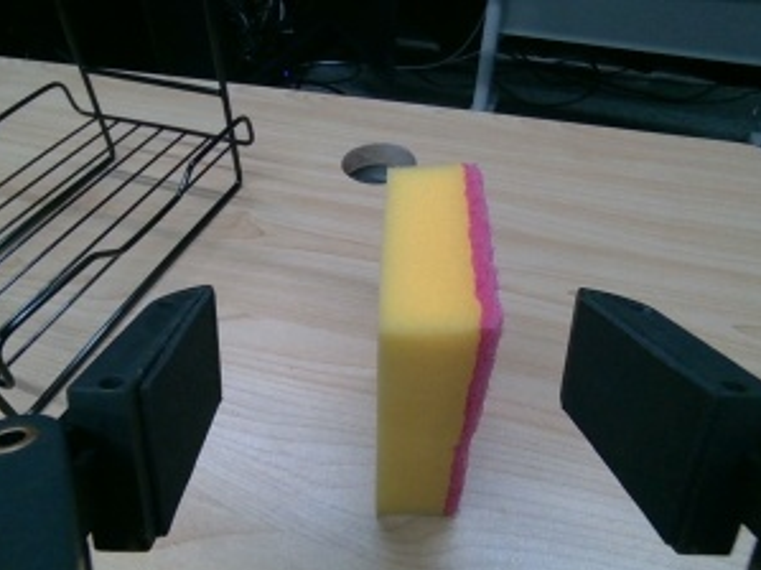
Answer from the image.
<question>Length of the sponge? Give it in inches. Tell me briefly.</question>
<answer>4.8 inches end to end.</answer>
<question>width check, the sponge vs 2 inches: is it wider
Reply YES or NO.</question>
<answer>NO</answer>
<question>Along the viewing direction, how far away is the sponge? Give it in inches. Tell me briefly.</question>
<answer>5.2 inches from the camera.</answer>
